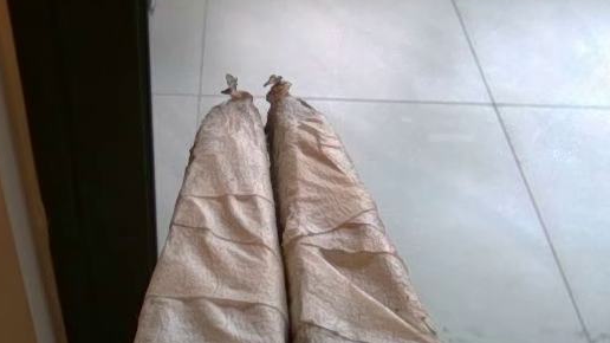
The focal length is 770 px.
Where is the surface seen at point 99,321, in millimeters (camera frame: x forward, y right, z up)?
(803, -222, -161)

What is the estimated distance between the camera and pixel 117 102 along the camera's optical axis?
0.614 metres

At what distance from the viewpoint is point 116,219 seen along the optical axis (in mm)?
708

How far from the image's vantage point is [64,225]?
68.5 centimetres

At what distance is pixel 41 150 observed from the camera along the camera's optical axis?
2.023 ft

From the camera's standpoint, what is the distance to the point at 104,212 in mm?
696

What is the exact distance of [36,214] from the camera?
64.8 centimetres

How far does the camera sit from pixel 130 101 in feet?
2.022

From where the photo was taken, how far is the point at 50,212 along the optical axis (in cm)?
66.6

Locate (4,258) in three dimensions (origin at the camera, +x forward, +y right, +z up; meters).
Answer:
(0.571, -0.235, -0.068)

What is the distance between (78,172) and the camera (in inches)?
25.65
